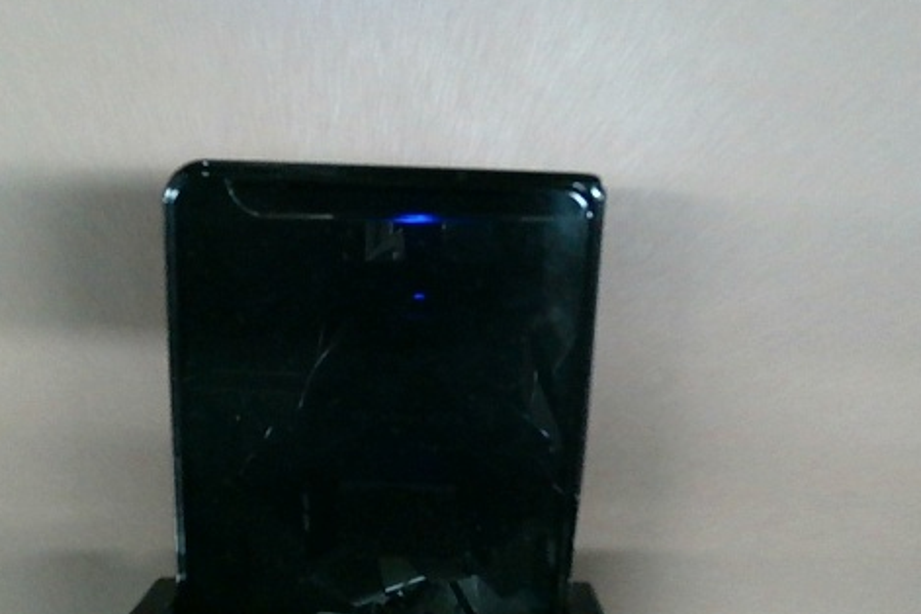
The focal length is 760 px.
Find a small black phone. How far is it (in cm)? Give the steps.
Position in the image: (382, 325)
Endpoints: (176, 480), (579, 480)
Size in the image = 579 − 176 = 403 px
Physical size ≈ 6.9 cm
Depth = focal length × physical size / size in the image = 760 × 6.9 / 403 = 13.0 cm
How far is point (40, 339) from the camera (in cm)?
15.0
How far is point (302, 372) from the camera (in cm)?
12.5
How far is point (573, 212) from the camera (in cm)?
11.9
